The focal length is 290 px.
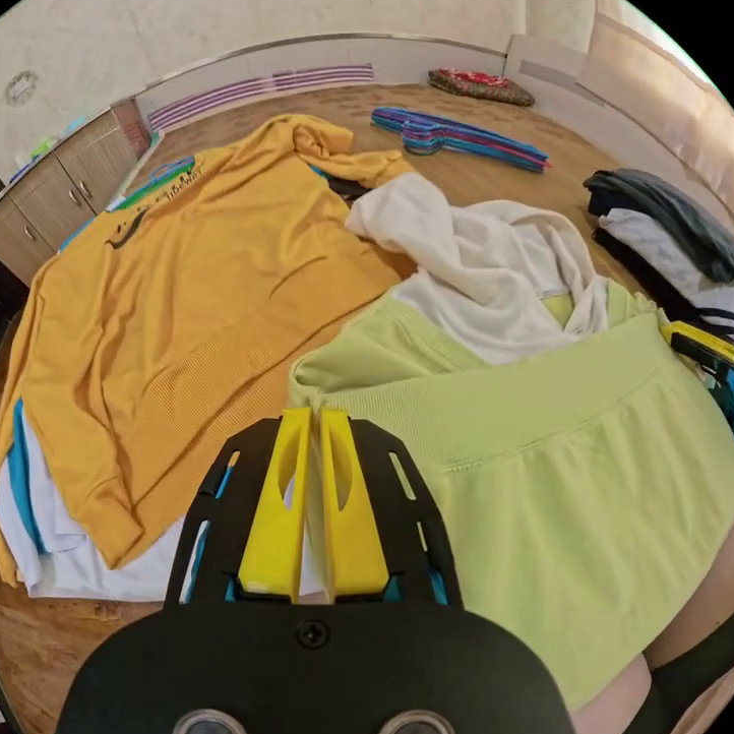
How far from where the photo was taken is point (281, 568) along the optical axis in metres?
0.054

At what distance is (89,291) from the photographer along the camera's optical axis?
287mm

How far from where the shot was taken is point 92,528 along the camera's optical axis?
0.513 feet

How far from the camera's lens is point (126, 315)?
29.2 centimetres

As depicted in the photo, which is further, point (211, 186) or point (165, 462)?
point (211, 186)

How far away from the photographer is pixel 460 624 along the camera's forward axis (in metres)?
0.042

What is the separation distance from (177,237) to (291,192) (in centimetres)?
16.0

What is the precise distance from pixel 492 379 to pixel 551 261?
9.36 inches

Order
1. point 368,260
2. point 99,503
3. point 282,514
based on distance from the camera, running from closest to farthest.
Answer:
point 282,514 → point 99,503 → point 368,260

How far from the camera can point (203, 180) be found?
1.159 ft

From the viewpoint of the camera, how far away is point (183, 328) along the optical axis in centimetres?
25.6

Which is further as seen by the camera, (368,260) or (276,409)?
(368,260)

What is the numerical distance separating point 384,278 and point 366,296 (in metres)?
0.048

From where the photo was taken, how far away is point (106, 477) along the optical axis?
0.178 meters

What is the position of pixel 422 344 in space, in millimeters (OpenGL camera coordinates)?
(48, 20, -247)

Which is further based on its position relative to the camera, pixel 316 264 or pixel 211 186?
pixel 211 186

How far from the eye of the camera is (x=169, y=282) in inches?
10.66

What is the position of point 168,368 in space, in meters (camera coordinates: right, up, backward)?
(-0.180, 0.004, -0.221)

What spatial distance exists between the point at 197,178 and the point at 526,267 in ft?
1.597

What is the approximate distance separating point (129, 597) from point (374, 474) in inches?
12.85

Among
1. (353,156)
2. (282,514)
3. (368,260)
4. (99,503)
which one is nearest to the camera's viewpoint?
(282,514)

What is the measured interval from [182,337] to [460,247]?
1.074ft

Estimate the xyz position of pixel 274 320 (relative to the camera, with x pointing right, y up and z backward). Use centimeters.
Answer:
(-8.7, 4.6, -26.4)
